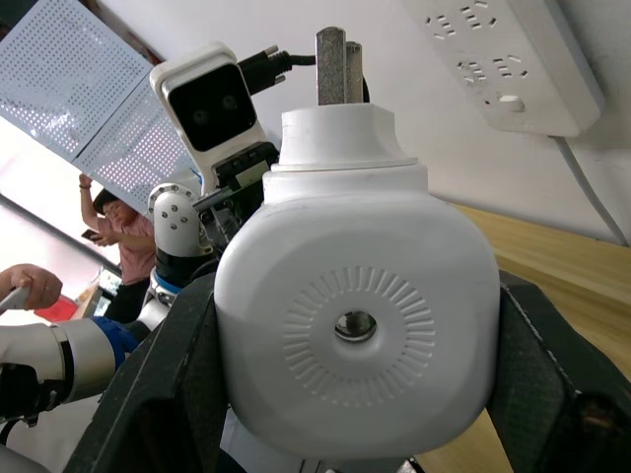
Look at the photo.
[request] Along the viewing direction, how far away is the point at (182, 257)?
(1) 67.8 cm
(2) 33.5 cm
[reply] 2
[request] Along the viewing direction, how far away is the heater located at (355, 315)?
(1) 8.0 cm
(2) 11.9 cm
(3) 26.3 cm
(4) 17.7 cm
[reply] 1
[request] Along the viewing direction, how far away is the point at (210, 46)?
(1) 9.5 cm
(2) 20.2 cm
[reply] 2
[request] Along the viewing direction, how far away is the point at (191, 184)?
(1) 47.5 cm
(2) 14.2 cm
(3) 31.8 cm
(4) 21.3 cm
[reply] 3
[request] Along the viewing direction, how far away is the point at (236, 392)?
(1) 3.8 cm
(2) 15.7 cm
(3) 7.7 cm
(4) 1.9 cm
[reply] 3
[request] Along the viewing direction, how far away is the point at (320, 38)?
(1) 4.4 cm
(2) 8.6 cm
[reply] 2
